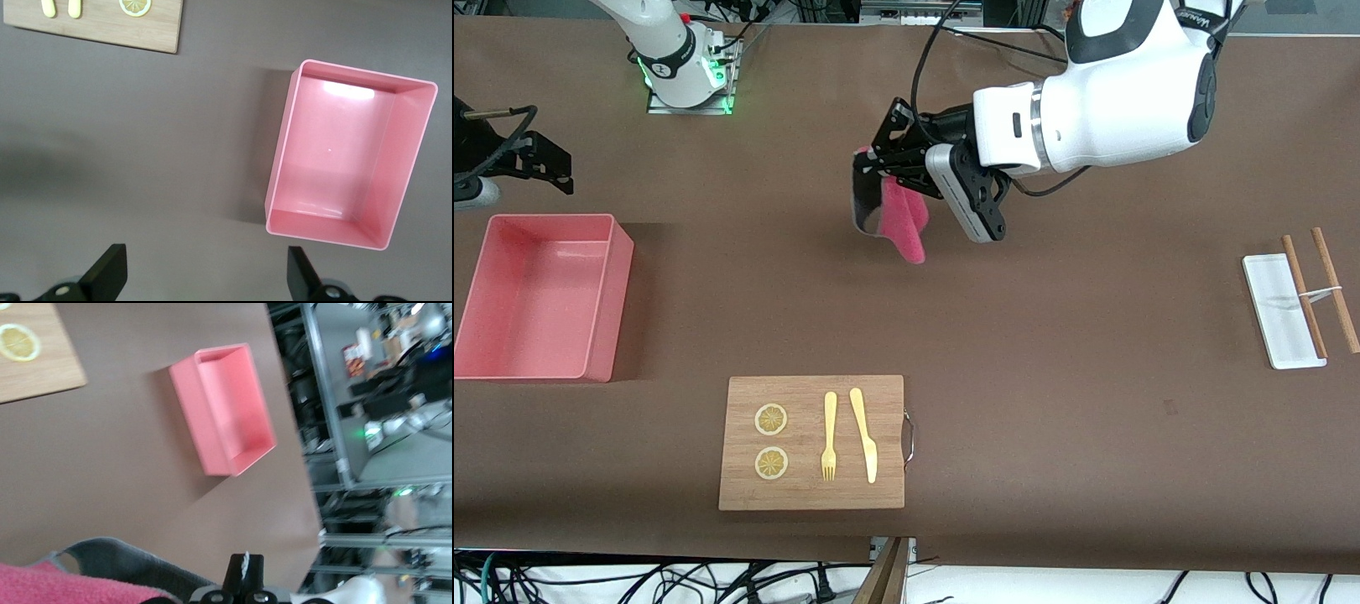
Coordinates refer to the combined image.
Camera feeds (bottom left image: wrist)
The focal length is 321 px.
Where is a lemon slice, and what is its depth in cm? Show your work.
Pixel: (18, 342)
Edges: (20, 324), (20, 362)
Size in the image = 362 − 324 = 38 px
Actual size ≈ 6.3 cm
Depth = focal length × actual size / size in the image = 321 × 6.3 / 38 = 53.2 cm
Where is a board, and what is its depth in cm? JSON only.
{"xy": [41, 342], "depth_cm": 54.5}
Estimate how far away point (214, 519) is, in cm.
89.3
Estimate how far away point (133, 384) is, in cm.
71.9
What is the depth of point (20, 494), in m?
0.503
